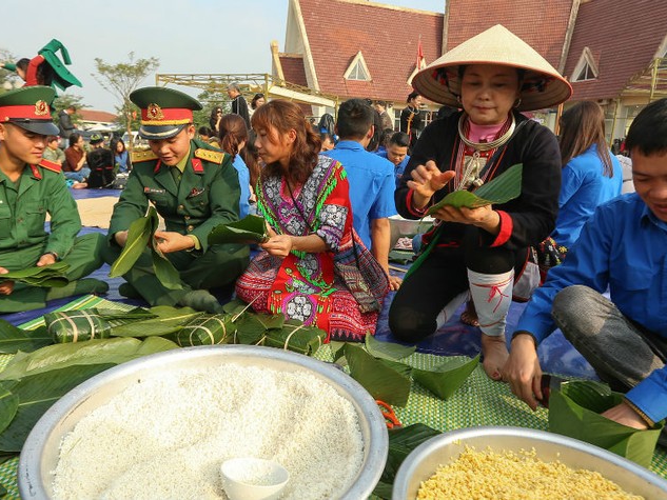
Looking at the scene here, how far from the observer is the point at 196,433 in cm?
114

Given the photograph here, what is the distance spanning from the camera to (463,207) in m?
1.54

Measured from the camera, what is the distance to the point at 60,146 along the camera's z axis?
10.7 metres

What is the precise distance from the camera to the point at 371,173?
2.90m

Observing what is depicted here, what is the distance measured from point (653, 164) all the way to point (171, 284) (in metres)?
1.91

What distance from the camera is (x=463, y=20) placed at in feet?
59.4

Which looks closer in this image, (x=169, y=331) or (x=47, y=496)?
(x=47, y=496)

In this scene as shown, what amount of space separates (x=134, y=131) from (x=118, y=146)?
16.4 meters

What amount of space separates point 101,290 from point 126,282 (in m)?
0.18

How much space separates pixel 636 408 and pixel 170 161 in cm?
244

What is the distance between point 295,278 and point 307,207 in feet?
1.18

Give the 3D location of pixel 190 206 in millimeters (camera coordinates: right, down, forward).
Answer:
(-836, -253, 2785)

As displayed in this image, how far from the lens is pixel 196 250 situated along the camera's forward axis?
2.64 m

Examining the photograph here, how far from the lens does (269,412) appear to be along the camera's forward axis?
117 centimetres

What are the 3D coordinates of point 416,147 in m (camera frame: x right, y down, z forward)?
(0.39, -0.48, 2.21)

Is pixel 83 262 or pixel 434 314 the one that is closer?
pixel 434 314

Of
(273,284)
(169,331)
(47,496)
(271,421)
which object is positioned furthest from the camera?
(273,284)

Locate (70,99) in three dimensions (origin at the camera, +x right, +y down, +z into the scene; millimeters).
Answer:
(-14963, -8577, 27361)

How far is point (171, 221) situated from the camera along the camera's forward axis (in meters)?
2.90

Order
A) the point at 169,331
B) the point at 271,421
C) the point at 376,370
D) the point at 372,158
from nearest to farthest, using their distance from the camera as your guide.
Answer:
the point at 271,421, the point at 376,370, the point at 169,331, the point at 372,158

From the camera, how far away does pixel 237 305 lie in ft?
7.67

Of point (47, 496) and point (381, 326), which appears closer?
point (47, 496)

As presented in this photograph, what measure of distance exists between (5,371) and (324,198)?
143 cm
